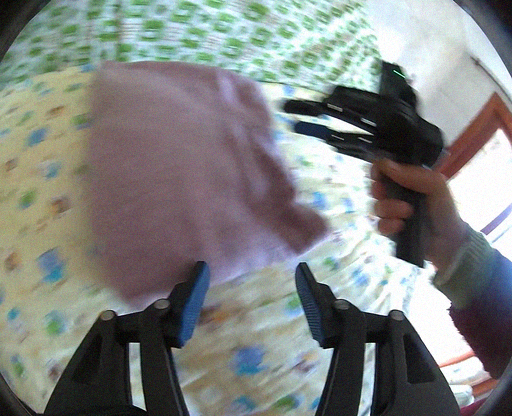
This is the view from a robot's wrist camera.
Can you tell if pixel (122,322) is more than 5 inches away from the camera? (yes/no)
no

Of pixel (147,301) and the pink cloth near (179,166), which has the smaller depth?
pixel (147,301)

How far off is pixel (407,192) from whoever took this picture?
about 4.9 inches

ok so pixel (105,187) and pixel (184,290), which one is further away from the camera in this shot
pixel (105,187)

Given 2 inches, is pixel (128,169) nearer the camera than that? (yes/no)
no

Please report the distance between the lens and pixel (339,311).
about 2.7 inches

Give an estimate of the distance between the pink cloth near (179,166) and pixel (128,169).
about 1.7 inches

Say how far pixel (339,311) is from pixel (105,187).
about 6.2 inches

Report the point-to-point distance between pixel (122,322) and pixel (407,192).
about 8.1 inches

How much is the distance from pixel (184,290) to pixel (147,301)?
about 1.9 inches

